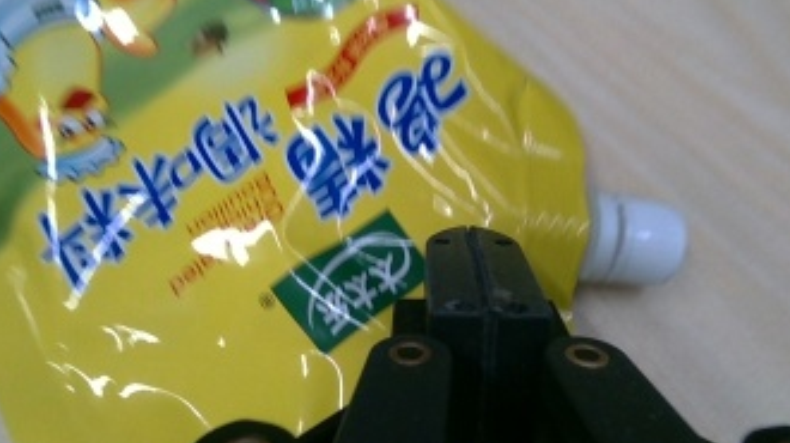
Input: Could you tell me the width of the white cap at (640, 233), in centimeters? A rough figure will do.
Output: 2 centimeters
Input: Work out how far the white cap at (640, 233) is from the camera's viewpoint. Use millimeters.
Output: 115 millimeters
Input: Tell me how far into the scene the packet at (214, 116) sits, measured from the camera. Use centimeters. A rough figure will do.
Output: 12 centimeters
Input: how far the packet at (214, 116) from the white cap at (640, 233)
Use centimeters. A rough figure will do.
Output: 10 centimeters
